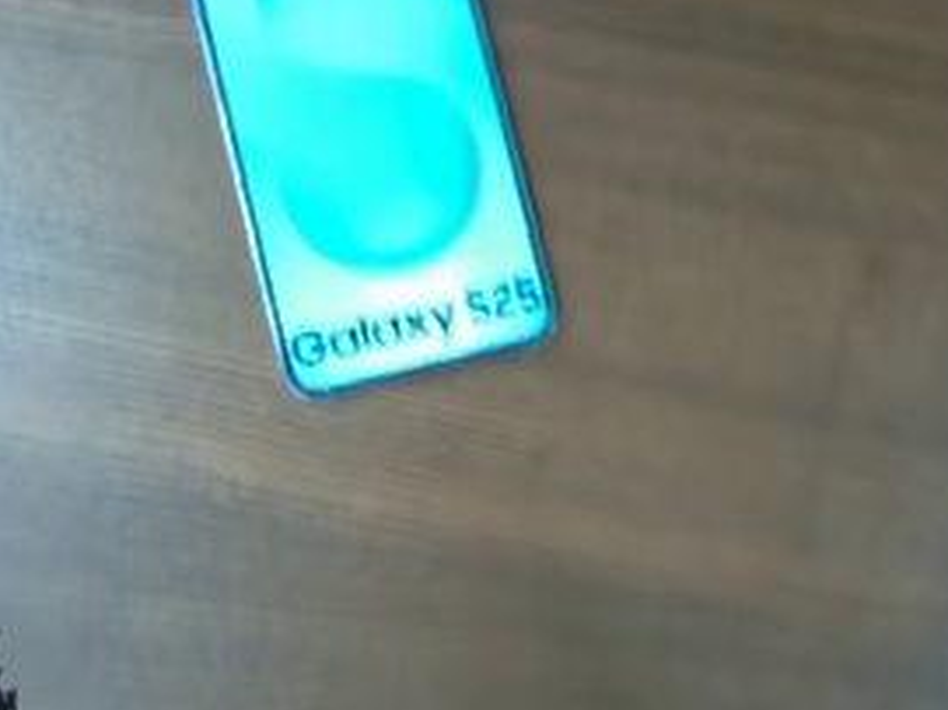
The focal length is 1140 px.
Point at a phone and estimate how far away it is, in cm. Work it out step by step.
Position in the image: (337, 12)
Edges: (224, 124), (493, 57)
Span in pixels = √((493 − 224)² + (124 − 57)²) = 277 px
Physical span ≈ 7.0 cm
Depth = focal length × physical span ÷ span in pixels = 1140 × 7.0 ÷ 277 = 28.8 cm
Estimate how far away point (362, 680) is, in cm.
28.6
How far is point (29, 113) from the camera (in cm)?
28.4
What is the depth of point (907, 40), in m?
0.32
